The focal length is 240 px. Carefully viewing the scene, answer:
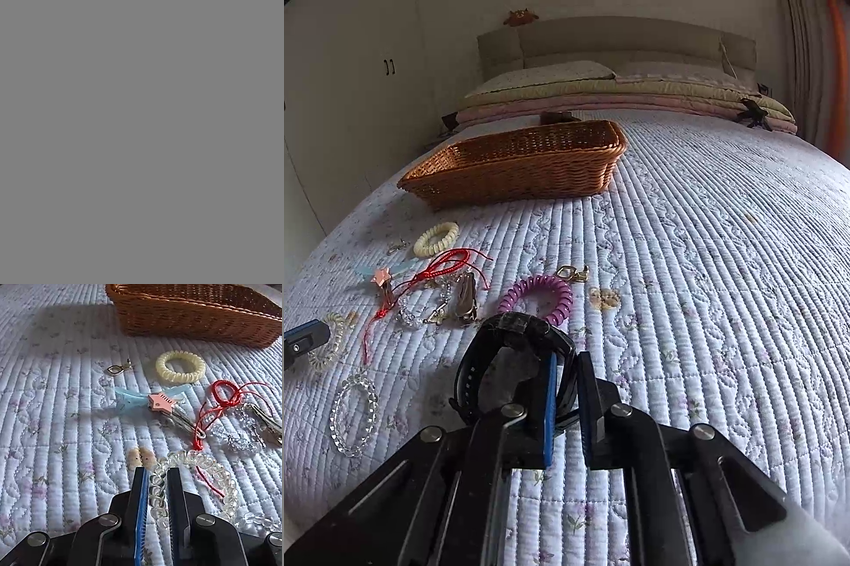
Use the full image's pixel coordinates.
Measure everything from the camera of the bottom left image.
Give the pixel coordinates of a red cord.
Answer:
(225, 396)

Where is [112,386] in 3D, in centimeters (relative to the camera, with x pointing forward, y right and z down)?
(21.9, -2.7, -3.6)

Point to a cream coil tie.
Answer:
(180,367)

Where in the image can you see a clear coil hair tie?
[204,465]

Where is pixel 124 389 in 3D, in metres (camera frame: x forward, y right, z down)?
(0.217, -0.016, -0.033)

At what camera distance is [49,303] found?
36.1cm

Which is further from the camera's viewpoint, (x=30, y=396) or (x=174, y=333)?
(x=174, y=333)

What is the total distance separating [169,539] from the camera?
5.03 inches

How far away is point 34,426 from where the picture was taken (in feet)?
0.57

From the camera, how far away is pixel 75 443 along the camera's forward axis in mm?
169

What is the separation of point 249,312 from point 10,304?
417 mm

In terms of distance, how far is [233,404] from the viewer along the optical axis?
0.661ft

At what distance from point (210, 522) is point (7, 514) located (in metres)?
0.12

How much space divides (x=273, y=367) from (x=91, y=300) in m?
0.33

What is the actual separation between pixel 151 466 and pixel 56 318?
0.28 meters

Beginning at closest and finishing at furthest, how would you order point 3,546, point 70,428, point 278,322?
point 3,546 < point 70,428 < point 278,322

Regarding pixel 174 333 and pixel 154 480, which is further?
pixel 174 333

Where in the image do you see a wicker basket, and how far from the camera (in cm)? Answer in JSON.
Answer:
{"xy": [195, 308], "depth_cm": 24.1}

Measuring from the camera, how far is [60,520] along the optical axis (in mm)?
129

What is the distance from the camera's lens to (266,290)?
33.52 inches

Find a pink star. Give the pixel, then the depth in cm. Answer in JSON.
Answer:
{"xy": [160, 400], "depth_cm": 19.1}

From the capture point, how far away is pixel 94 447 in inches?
6.62

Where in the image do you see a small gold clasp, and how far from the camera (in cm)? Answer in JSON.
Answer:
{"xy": [118, 369], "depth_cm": 24.0}
